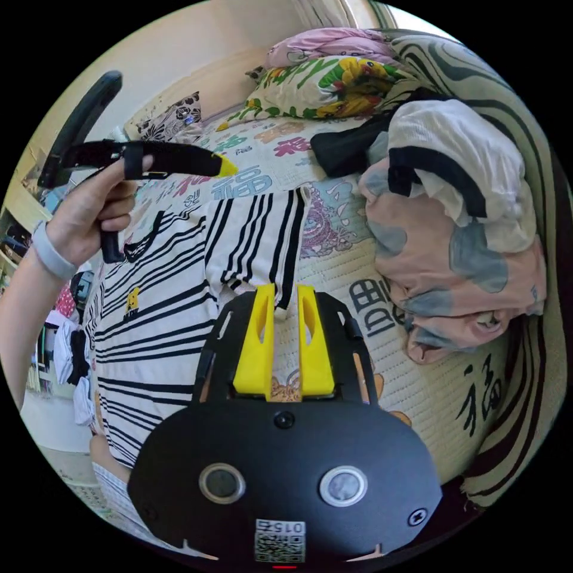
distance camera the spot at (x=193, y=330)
21.9 cm
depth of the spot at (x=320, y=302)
10.0 cm
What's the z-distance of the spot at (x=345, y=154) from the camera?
23.0 cm
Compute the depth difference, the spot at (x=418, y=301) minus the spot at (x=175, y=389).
-4.9 cm
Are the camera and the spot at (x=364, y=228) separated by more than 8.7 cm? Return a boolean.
true
